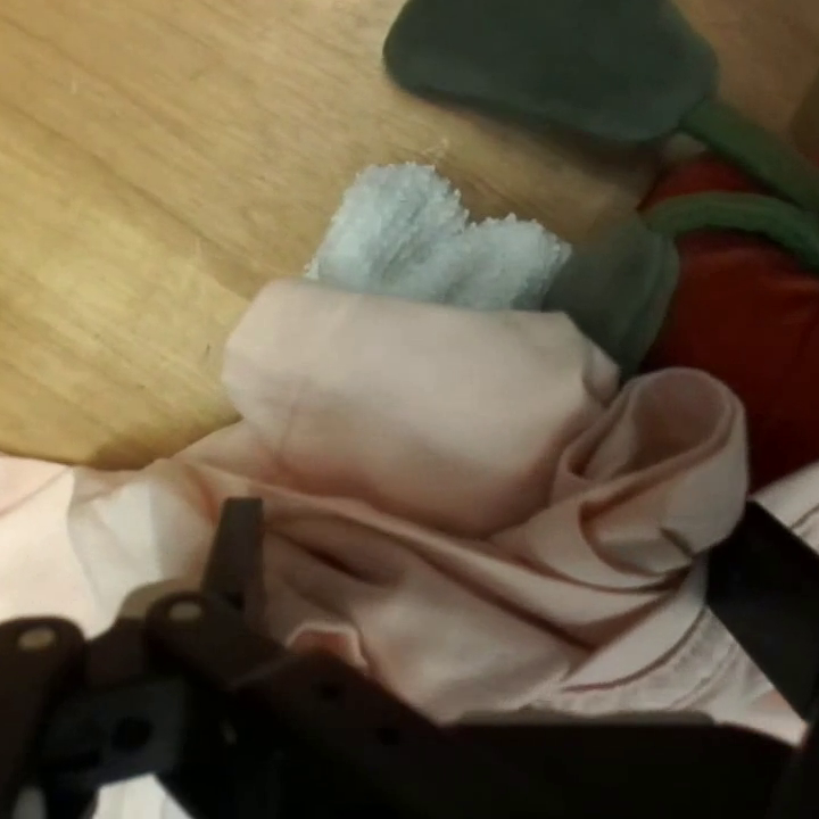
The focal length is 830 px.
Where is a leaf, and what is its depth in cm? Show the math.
Location: (593, 66)
Opposite edges: (388, 71), (716, 71)
Apparent span = 716 − 388 = 328 px
True span ≈ 7.8 cm
Depth = focal length × true span ÷ apparent span = 830 × 7.8 ÷ 328 = 19.7 cm
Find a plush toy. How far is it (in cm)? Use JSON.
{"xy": [785, 280], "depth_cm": 16.3}
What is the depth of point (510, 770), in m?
0.077
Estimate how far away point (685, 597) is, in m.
0.149
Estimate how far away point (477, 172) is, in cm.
22.5
